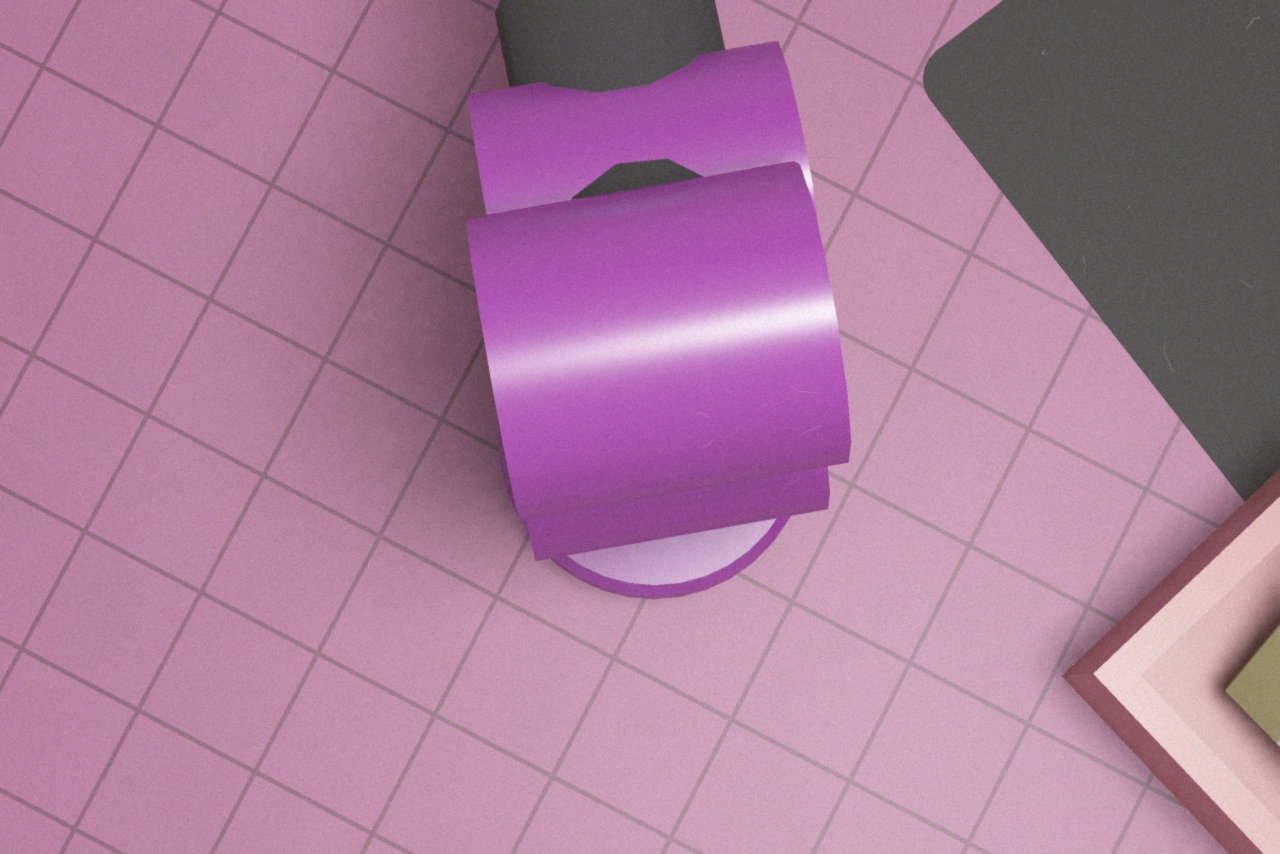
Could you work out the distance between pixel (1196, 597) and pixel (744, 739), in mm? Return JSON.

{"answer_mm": 179}

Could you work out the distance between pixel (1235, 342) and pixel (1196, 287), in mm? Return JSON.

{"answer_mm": 25}

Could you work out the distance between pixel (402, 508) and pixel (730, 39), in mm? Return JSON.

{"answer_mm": 218}

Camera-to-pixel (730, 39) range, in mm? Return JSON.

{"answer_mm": 1095}

